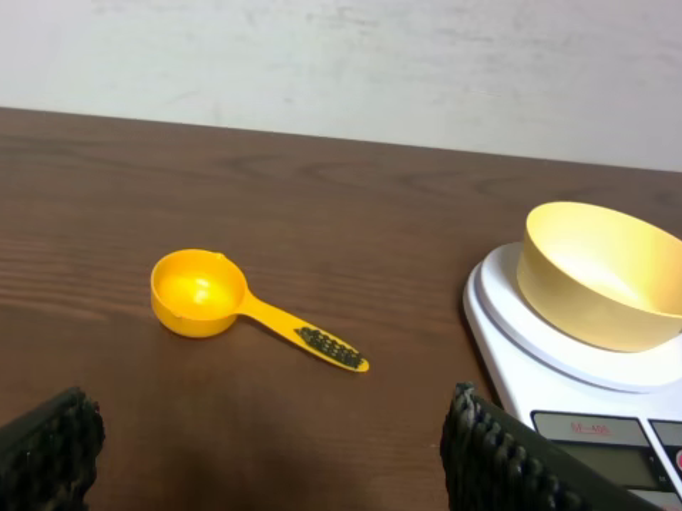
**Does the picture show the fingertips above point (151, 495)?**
Yes.

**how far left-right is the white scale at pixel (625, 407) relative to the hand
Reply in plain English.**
It's 21.0 cm right.

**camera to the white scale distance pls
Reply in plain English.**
The depth is 27.4 cm.

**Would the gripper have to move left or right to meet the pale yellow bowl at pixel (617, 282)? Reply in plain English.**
Looks like right.

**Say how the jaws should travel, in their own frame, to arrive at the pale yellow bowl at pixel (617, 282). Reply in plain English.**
Shift 25.4 cm right, 9.5 cm down and 22.8 cm forward.

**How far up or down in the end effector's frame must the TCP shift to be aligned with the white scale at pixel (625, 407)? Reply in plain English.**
The gripper's vertical error to the white scale at pixel (625, 407), expressed in its own frame, is 13.0 cm down.

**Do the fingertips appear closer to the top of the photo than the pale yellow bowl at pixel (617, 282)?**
No.

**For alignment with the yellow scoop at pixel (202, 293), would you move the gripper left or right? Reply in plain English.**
Easy: left.

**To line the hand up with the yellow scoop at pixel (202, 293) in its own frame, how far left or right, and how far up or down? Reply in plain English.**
The sideways and vertical offset from the gripper's axis to the yellow scoop at pixel (202, 293) is 5.2 cm left and 9.6 cm down.

